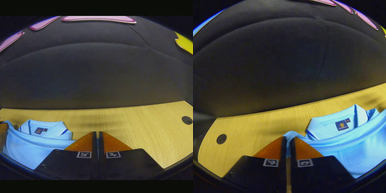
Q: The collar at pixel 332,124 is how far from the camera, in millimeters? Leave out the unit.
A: 179
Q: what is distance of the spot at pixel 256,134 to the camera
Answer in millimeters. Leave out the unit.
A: 192
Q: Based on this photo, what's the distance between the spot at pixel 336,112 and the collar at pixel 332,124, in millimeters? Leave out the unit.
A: 41
